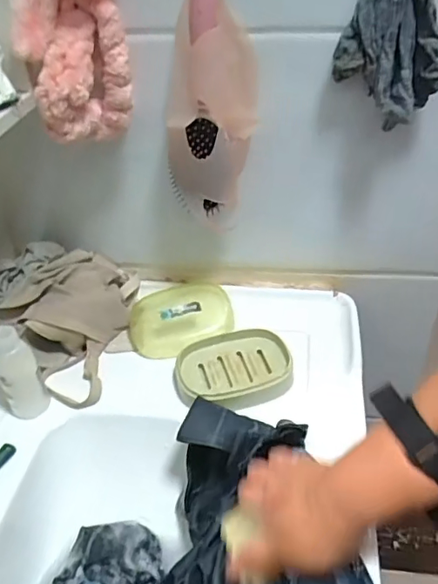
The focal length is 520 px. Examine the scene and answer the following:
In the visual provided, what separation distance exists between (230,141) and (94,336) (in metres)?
0.285

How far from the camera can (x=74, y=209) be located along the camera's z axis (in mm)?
720

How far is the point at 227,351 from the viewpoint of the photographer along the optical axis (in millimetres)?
636

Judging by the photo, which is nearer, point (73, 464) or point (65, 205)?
point (73, 464)

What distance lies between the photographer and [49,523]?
56.0 cm

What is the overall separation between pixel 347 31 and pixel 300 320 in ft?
1.143

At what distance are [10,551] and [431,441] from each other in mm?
426

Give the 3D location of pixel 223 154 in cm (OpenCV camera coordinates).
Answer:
(0.5, -14.5, 55.3)

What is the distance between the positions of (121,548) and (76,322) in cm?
25.1

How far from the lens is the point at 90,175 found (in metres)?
0.687

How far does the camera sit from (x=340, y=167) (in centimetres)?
62.0

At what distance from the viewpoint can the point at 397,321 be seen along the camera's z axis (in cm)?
75.4

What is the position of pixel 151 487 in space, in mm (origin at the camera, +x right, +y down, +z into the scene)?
(-73, 214, 581)

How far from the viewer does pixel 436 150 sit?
0.612 meters

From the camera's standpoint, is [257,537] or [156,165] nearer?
[257,537]

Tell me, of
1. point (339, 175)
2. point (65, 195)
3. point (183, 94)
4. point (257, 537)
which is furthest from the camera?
point (65, 195)

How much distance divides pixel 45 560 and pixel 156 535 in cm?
11.3

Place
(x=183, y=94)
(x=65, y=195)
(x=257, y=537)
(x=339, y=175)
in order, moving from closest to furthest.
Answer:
(x=257, y=537), (x=183, y=94), (x=339, y=175), (x=65, y=195)

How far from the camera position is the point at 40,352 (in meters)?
0.652

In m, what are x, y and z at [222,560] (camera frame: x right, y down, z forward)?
(0.003, 0.248, 0.492)

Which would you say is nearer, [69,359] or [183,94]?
[183,94]

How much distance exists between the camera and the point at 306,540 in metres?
0.414

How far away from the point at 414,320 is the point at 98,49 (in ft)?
1.780
